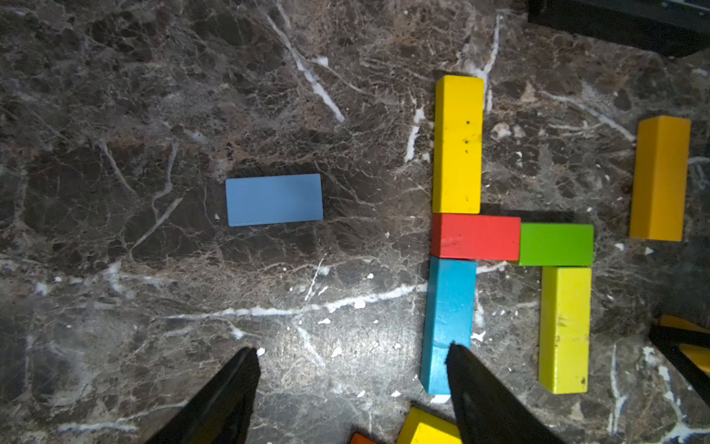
the spot at pixel (x=355, y=180) camera range:
18.1 centimetres.
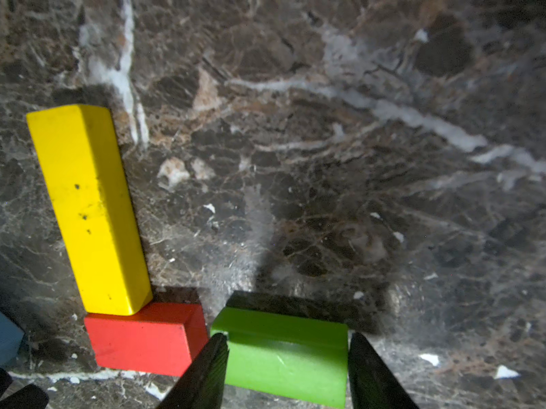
the spot at pixel (x=143, y=287) camera range:
12.1 centimetres.
